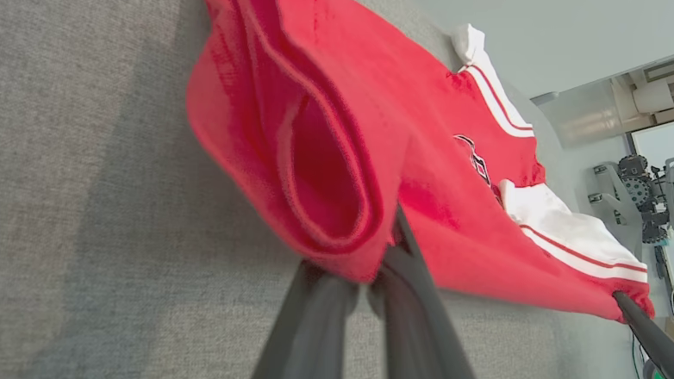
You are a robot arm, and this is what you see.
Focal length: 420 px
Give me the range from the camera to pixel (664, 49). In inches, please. 38.0 in
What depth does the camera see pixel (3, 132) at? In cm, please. 11.9 cm
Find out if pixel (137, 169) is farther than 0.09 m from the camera yes
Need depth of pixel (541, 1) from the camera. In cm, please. 80.9 cm
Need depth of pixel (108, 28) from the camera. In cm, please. 14.6 cm
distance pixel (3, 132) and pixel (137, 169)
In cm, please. 3.8 cm
